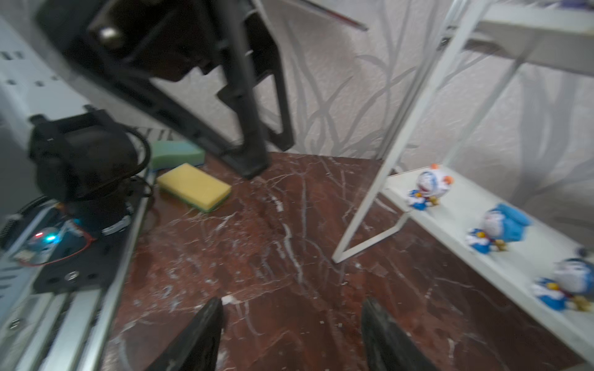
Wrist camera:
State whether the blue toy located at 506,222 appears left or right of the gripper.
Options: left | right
right
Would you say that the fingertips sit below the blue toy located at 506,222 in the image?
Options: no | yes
yes
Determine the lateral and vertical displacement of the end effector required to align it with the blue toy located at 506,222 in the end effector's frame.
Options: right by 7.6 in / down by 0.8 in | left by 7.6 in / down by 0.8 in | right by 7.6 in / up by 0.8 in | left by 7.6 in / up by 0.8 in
right by 7.6 in / down by 0.8 in
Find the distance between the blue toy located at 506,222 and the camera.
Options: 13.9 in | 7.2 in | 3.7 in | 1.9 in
7.2 in
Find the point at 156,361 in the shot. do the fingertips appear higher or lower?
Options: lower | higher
higher
